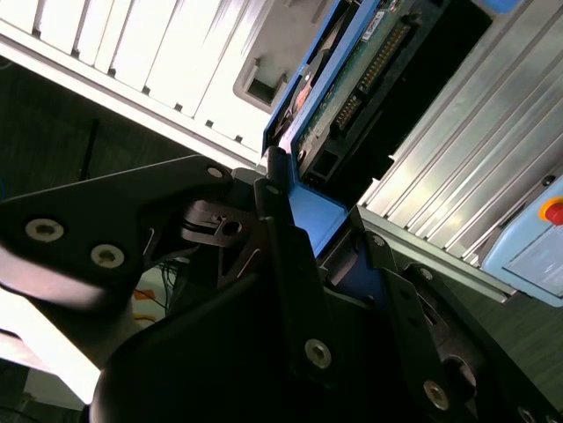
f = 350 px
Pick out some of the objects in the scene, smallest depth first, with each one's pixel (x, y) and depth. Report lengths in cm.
green circuit board: [386, 29]; 11.8 cm
gray metal plate: [491, 136]; 44.8 cm

